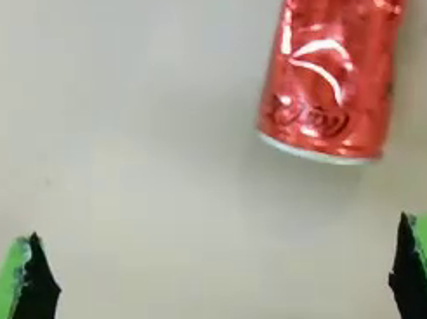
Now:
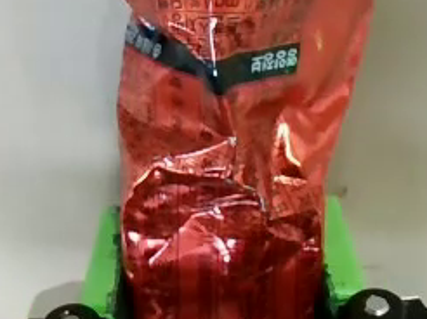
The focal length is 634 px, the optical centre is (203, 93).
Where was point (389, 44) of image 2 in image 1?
out of view
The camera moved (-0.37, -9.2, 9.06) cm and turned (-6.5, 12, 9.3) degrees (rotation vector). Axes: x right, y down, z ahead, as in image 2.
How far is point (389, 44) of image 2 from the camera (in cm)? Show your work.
Match in image 1: out of view, so can't triangulate
Depth ≈ 15.3 cm
